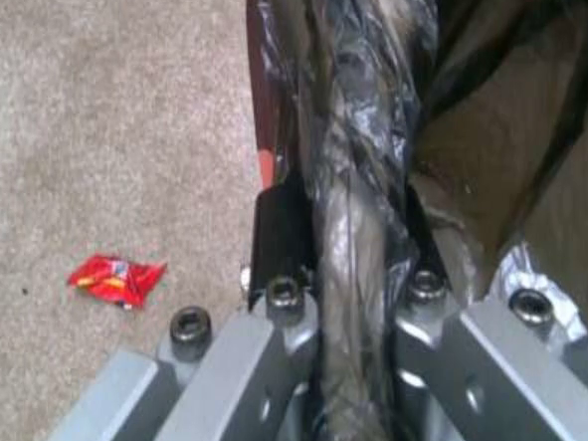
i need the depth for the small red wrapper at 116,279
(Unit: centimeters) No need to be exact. about 43 centimeters
